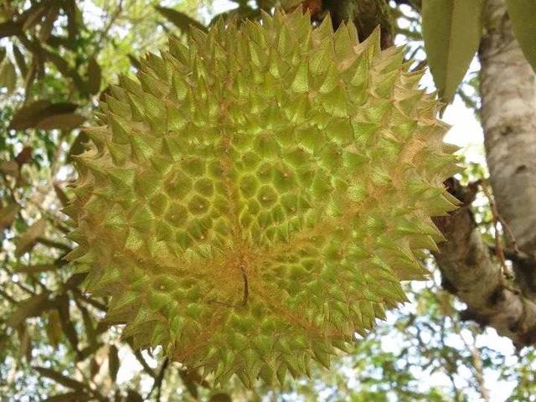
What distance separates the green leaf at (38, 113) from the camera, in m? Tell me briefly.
That's 1.57 meters.

